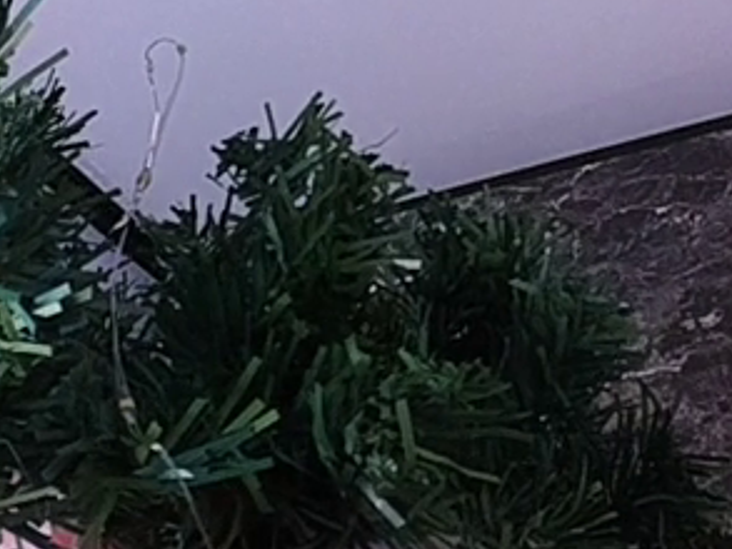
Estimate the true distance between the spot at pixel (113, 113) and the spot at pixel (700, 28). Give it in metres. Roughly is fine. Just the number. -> 0.58
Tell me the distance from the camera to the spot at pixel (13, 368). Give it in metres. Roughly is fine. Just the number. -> 0.13
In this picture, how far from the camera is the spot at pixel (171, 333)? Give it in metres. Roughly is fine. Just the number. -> 0.16
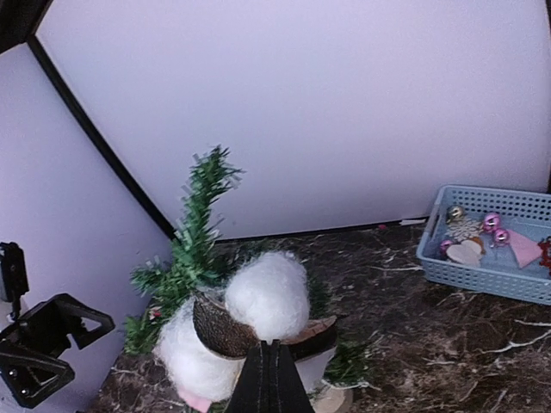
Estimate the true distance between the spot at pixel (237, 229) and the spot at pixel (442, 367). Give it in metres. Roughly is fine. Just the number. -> 0.71
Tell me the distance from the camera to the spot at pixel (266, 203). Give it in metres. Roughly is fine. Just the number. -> 0.82
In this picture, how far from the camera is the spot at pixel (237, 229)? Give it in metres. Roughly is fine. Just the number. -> 0.94
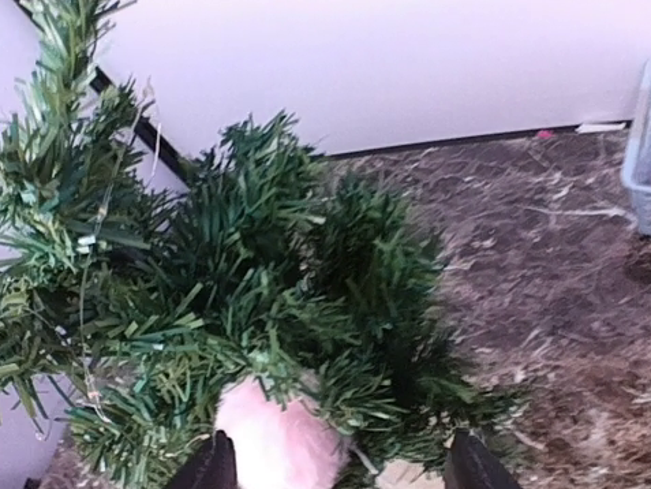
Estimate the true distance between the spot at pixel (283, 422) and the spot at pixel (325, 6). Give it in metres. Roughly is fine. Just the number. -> 0.55
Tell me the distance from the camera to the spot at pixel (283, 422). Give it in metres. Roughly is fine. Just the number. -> 0.16
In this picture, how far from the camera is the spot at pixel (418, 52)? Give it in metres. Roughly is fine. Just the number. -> 0.57
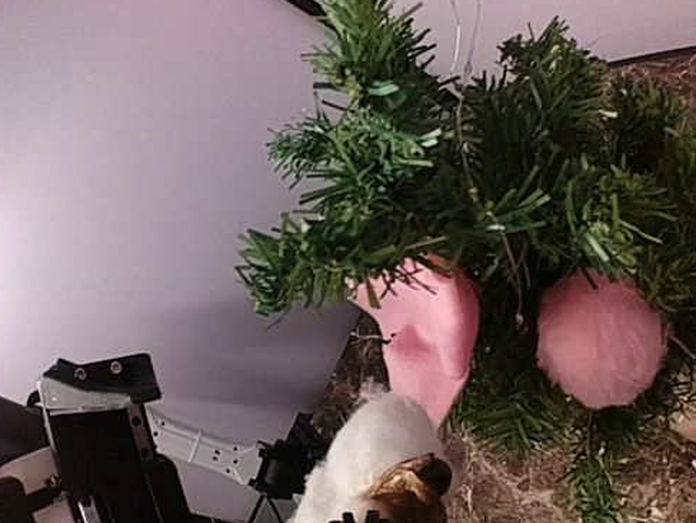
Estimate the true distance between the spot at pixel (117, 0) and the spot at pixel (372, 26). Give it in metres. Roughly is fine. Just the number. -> 0.82
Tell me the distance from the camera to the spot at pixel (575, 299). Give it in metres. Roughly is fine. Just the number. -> 0.17
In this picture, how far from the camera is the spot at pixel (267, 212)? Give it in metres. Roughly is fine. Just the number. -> 0.88
